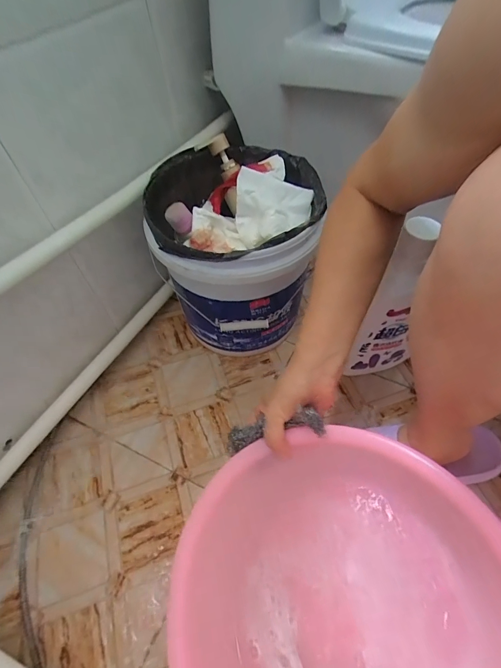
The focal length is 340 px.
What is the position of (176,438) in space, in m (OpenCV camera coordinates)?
(-0.121, 0.171, 0.557)

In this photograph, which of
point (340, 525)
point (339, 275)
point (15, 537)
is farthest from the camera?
point (15, 537)

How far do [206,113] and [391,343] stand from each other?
0.761 meters

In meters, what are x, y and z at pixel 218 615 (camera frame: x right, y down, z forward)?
(-0.038, 0.328, 0.400)

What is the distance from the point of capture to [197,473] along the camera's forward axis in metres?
0.519

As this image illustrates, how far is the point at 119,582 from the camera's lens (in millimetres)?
445

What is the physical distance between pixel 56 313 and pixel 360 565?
0.525 meters

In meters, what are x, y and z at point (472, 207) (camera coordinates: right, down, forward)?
(0.109, -0.062, 0.168)

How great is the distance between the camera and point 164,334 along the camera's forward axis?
26.73 inches

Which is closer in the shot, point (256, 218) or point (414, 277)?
point (414, 277)

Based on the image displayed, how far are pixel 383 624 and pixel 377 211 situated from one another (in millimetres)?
433

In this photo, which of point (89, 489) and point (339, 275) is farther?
point (89, 489)

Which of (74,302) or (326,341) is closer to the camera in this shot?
(326,341)

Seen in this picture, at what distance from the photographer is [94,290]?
21.97 inches

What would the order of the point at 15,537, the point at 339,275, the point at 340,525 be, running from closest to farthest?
the point at 339,275
the point at 340,525
the point at 15,537

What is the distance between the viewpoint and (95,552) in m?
0.465

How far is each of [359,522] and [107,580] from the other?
1.098ft

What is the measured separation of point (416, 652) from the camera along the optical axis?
34.3 centimetres

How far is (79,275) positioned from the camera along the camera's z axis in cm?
51.7

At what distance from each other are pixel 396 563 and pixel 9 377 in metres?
0.527

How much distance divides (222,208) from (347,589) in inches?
21.75

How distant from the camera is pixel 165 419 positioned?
22.73 inches

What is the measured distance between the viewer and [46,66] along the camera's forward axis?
0.383m
